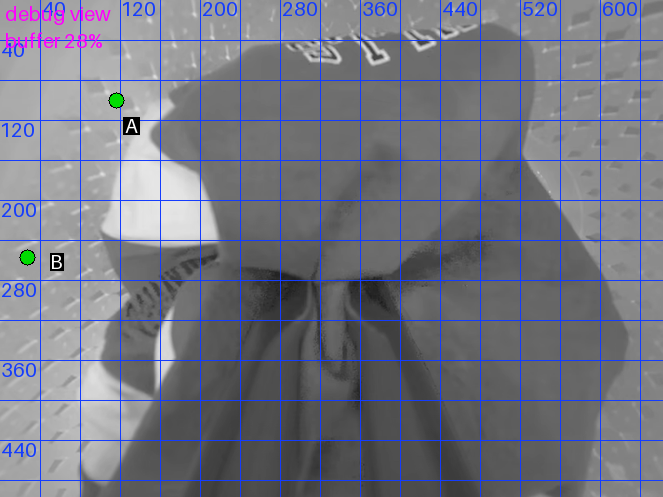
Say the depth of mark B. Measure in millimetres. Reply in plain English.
Somewhere near 135 mm.
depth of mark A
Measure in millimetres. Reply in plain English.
136 mm.
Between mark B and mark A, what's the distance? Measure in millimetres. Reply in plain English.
Somewhere around 62 mm.
